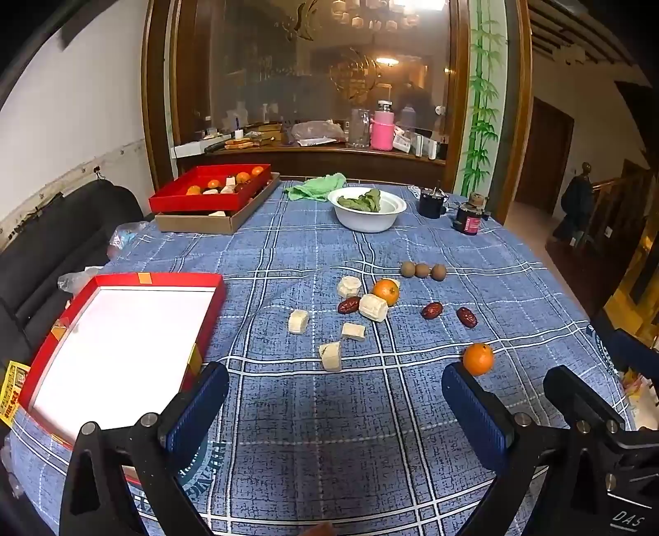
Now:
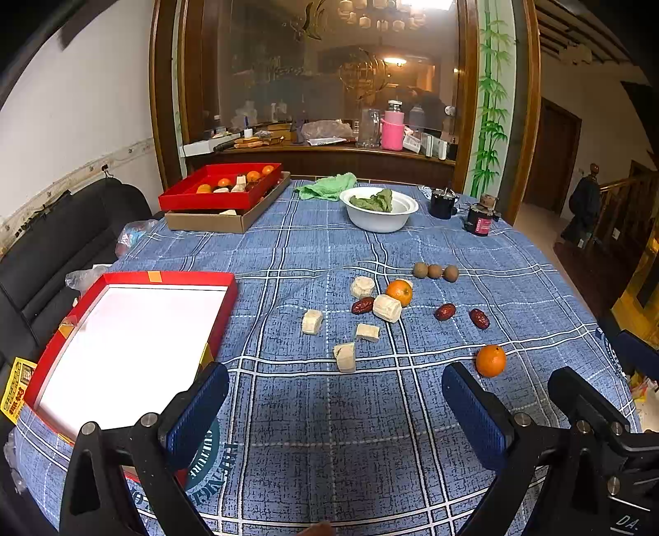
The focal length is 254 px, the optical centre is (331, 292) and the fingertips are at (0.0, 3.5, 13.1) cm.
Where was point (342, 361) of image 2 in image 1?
[328, 360]
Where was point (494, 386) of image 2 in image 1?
[482, 384]
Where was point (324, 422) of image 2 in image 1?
[310, 421]
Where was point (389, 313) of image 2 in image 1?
[375, 313]
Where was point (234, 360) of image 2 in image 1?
[222, 360]
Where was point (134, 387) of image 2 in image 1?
[124, 389]
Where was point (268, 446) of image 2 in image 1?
[255, 444]
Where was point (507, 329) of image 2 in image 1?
[495, 327]
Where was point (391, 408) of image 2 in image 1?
[377, 407]
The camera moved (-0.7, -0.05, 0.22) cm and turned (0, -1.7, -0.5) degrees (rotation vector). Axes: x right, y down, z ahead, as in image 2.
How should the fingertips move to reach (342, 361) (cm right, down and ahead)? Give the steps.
In image 1: (328, 360)
Lens distortion: small
Without the rotation = (328, 360) rotated by (0, 1.7, 0.5) degrees = (335, 360)
Shift in x = 335 − 342 = -7 px, too small to triangulate
Depth ≈ 22.2 cm
Right of the camera ≈ 1.0 cm
Down from the camera ≈ 6.2 cm
From the fingertips = (right, down, depth) − fingertips = (1.0, 6.2, 22.2) − (0.0, 3.5, 13.1) = (1.0, 2.7, 9.1) cm
Between the fingers? no
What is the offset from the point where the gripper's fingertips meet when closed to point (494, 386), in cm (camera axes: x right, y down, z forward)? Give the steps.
In image 1: (482, 384)
Lens distortion: too large to triangulate
Depth ≈ 21.2 cm
Right of the camera ≈ 17.1 cm
Down from the camera ≈ 9.9 cm
From the fingertips = (right, down, depth) − fingertips = (17.1, 9.9, 21.2) − (0.0, 3.5, 13.1) = (17.1, 6.4, 8.1) cm
Between the fingers? no
